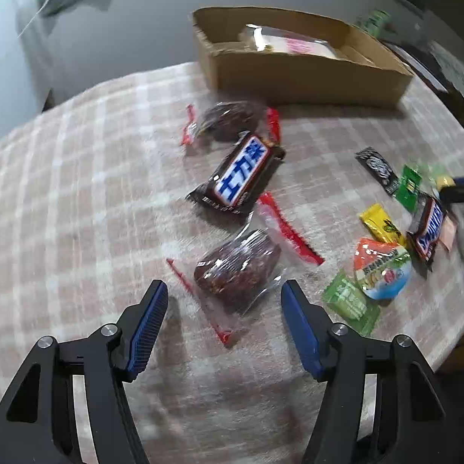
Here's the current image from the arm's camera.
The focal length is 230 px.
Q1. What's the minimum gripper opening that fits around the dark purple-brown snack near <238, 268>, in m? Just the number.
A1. 0.046

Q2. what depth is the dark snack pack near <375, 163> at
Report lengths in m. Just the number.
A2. 0.172

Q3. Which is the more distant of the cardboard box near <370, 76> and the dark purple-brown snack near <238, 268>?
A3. cardboard box

